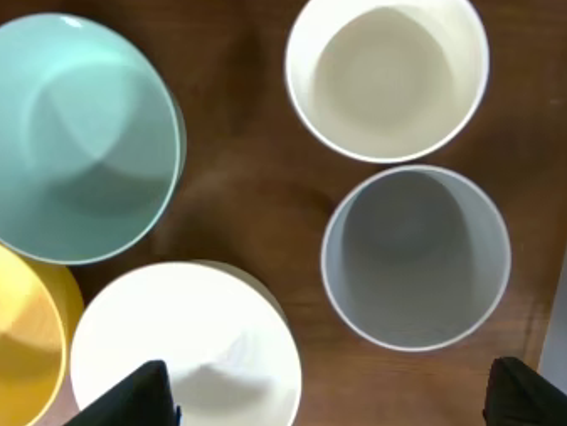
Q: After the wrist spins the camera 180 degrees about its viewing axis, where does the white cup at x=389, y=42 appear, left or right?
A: left
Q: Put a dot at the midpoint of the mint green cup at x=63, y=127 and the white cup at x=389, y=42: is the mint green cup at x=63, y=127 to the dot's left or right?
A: left
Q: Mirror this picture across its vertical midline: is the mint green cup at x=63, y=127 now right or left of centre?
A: right
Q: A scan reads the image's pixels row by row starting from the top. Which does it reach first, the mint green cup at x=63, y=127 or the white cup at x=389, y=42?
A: the white cup
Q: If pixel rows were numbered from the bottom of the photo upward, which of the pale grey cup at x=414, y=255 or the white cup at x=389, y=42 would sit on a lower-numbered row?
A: the pale grey cup
